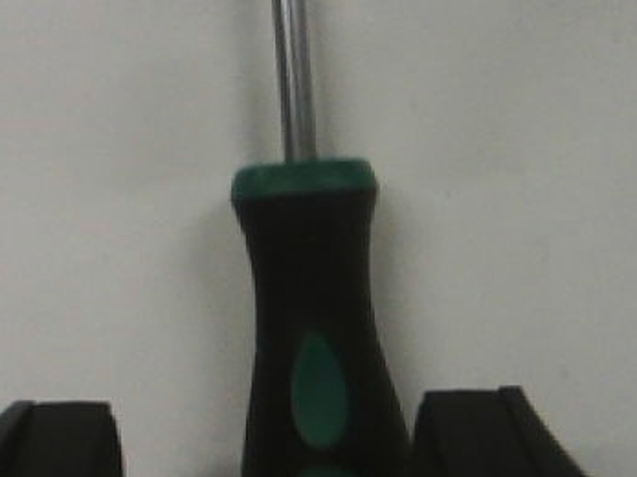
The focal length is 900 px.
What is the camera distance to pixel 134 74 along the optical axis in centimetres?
17.5

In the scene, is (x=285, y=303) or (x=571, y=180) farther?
(x=571, y=180)

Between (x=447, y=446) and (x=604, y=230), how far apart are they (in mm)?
94

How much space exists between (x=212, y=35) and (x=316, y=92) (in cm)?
2.3

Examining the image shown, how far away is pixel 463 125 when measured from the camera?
17.7 centimetres

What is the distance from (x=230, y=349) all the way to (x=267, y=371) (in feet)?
0.086

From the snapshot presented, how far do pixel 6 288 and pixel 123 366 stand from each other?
0.091 feet

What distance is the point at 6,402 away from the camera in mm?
178

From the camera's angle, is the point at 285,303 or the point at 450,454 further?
the point at 285,303

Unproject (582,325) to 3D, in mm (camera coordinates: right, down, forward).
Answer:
(51, 17, 179)

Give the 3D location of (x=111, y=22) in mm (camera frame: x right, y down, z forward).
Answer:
(-40, -42, 175)

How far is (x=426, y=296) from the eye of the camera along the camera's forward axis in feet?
0.587

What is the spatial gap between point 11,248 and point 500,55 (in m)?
0.102

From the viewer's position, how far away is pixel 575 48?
0.177 meters

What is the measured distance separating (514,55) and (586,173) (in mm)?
26

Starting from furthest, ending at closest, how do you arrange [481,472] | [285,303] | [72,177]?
[72,177] > [285,303] > [481,472]

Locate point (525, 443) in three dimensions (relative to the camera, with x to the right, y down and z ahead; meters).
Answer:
(0.022, 0.021, 0.097)

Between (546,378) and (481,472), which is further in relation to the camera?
(546,378)

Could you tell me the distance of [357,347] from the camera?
0.503 feet

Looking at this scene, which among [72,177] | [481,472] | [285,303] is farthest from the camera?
[72,177]

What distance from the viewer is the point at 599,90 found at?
6.97 inches

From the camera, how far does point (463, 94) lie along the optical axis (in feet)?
0.580

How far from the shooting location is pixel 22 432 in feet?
0.328
